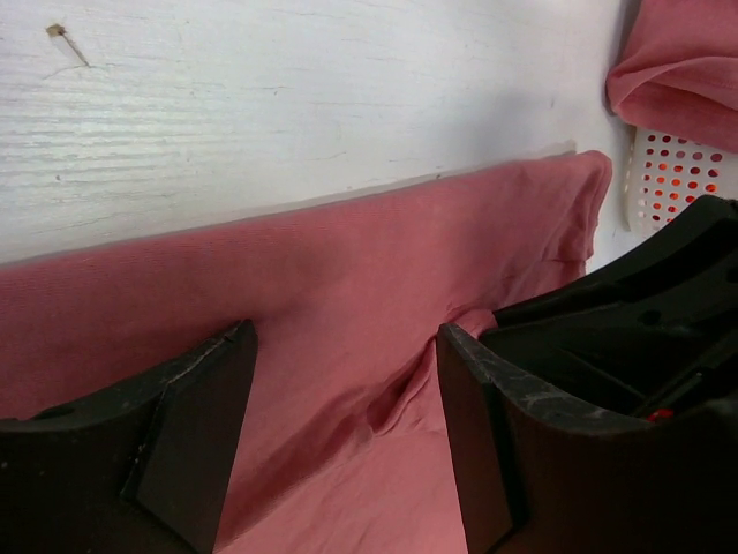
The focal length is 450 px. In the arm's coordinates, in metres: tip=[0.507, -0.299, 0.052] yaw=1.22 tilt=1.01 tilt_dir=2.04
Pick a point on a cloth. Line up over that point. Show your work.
Cloth: at (347, 287)
Where the gripper would land: (302, 318)
Gap right in the image ≈ 0.022 m
Gap up in the image ≈ 0.008 m
Image right, in the arm's axes = (cos(yaw), sin(yaw)) = (cos(1.22), sin(1.22)) = (0.344, 0.939)
Image up, in the arm's axes = (-sin(yaw), cos(yaw)) = (-0.939, 0.344)
Move = gap right × image right + gap up × image up = 0.022 × (0.344, 0.939) + 0.008 × (-0.939, 0.344) = (0.000, 0.023) m
Goal = tip + move = (0.507, -0.299) + (0.000, 0.023) = (0.507, -0.276) m
Distance to move = √(0.000² + 0.023²) = 0.023 m
Lined up already (within 0.02 m)? 0.023 ≥ 0.02, so no
